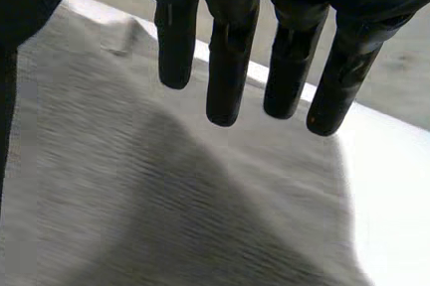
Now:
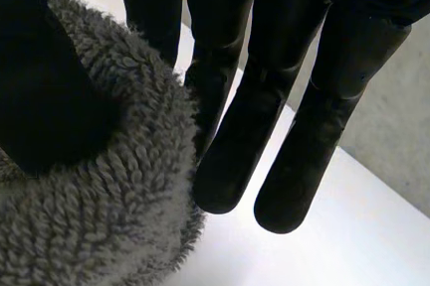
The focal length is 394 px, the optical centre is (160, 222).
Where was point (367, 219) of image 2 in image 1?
out of view
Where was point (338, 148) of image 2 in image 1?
out of view
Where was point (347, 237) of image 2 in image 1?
out of view
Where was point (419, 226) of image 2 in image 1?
out of view
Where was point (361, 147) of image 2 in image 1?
out of view
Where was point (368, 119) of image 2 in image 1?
out of view
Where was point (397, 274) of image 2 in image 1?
out of view
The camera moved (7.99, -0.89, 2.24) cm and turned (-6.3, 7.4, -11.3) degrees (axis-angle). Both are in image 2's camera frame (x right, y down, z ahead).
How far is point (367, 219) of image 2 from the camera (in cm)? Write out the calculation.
Same point in image 1: out of view, so can't triangulate
Depth ~ 43.2 cm
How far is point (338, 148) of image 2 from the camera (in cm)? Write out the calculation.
Same point in image 1: out of view, so can't triangulate
Depth ~ 56.5 cm
